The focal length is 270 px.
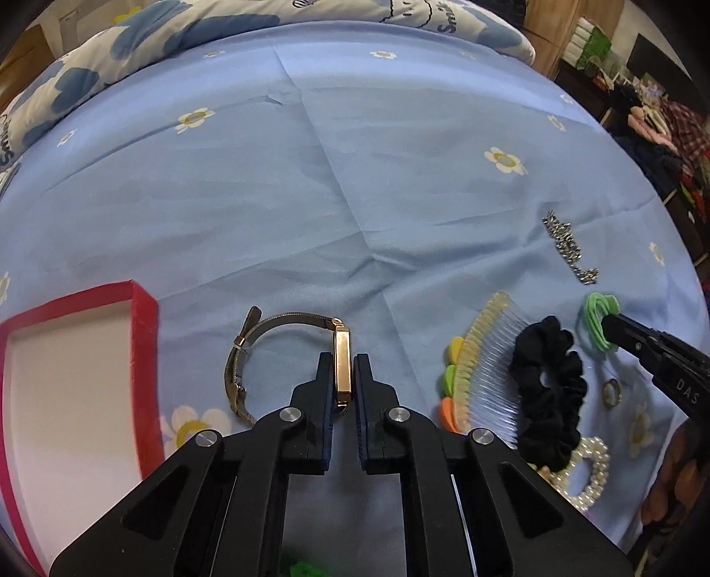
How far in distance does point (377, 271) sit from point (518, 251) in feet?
0.37

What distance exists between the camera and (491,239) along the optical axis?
17.3cm

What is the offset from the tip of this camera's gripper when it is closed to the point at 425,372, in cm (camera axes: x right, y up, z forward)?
(4.3, -0.6, 0.1)

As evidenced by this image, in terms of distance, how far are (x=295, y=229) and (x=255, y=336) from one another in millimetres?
71

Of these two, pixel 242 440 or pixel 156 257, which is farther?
pixel 156 257

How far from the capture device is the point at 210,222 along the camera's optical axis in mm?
164

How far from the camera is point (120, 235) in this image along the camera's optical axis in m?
0.16

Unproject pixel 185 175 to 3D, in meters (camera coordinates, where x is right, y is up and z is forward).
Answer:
(-0.128, 0.095, 0.182)

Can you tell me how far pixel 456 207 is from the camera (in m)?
0.18

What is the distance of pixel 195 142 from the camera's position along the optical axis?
0.20 meters

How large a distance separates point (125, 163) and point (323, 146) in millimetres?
210

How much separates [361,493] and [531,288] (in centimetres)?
16.6

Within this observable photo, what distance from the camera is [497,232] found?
0.580 feet

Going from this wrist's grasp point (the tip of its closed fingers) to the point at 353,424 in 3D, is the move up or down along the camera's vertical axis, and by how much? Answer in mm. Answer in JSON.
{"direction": "down", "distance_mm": 27}

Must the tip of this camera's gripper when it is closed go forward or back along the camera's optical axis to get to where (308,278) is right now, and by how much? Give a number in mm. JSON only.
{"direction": "forward", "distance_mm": 19}

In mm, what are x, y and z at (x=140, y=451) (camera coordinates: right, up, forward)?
(-89, -70, 81)

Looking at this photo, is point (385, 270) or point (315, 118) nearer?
point (385, 270)

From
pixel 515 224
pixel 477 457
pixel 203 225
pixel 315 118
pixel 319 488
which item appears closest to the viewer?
pixel 477 457

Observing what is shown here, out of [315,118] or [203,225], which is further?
[315,118]

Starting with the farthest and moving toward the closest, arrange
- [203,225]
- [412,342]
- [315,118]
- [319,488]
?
[315,118]
[203,225]
[412,342]
[319,488]

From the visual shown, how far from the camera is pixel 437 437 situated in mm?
66

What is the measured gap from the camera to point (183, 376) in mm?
122

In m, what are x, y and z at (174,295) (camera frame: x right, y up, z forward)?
(-0.100, -0.002, 0.141)

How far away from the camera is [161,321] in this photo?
134 mm

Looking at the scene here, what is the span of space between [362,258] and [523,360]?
10.8cm

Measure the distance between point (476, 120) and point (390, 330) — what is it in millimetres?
290

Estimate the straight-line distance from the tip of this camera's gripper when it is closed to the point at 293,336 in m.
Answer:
0.03
